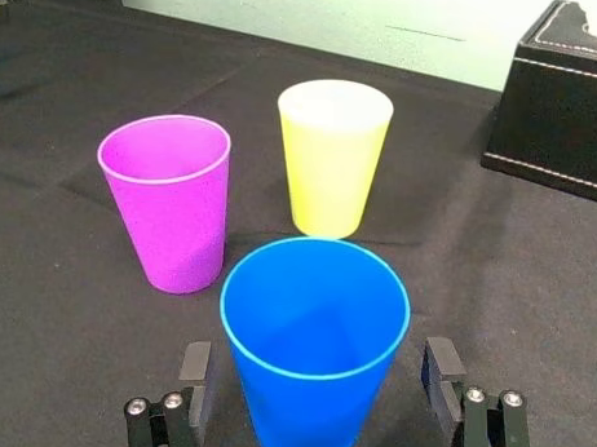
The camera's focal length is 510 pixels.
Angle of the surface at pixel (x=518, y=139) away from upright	1°
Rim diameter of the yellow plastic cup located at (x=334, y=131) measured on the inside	2.4 inches
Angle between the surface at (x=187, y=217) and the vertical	8°
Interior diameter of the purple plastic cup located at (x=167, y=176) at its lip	2.4 inches
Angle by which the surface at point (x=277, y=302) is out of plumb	5°
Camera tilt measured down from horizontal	39°
